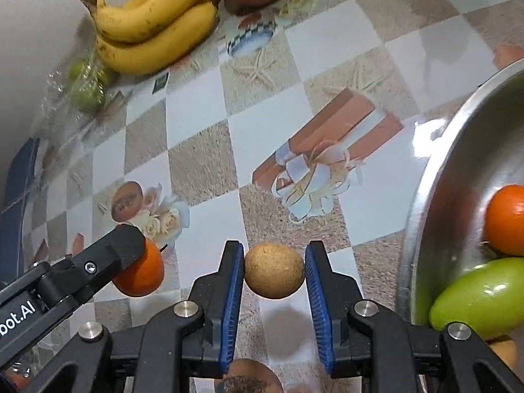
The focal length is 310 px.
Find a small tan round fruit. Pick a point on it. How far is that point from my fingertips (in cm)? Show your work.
Where the fingertips would meet: at (273, 256), depth ≈ 12.9 cm
Small tan round fruit: at (275, 271), depth ≈ 11.9 cm
Ahead = object depth - fingertip depth = 11.9 - 12.9 = -1.0 cm
Right of the fingertips ≈ 0.1 cm
Down from the fingertips ≈ 0.3 cm
Straight-line distance = sqrt(ahead^2 + right^2 + down^2) = sqrt((-1.0)^2 + 0.1^2 + 0.3^2) = 1.0 cm
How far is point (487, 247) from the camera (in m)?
0.133
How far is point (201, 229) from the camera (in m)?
0.228
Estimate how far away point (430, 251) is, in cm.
12.9
